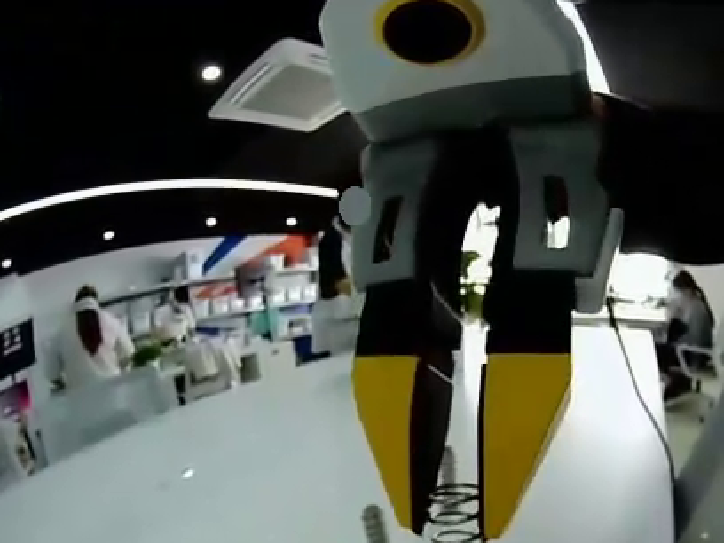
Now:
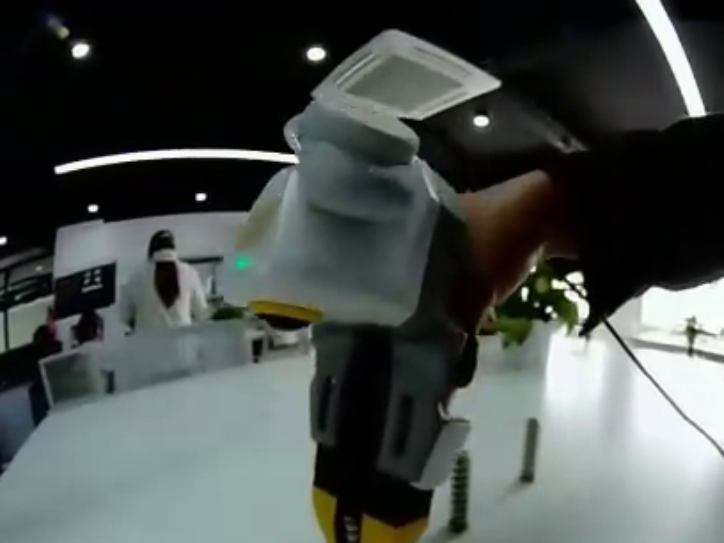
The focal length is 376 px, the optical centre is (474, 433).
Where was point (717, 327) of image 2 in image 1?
[637, 294]
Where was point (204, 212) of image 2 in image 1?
[114, 250]
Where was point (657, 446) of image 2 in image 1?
[587, 438]
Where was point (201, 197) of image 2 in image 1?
[109, 236]
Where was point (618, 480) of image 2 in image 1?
[549, 486]
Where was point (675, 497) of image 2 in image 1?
[611, 496]
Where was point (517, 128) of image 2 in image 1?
hidden
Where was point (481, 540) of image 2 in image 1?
out of view
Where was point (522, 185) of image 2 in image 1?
moved
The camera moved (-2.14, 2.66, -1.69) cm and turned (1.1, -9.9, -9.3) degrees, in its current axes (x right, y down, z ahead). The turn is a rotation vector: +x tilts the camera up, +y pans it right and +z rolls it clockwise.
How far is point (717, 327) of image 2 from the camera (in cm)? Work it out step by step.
Same point in image 1: (637, 294)
Lens distortion: too large to triangulate
Estimated depth ≈ 329.0 cm
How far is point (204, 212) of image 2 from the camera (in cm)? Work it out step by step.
Same point in image 1: (114, 250)
Lens distortion: too large to triangulate
Estimated depth ≈ 296.4 cm
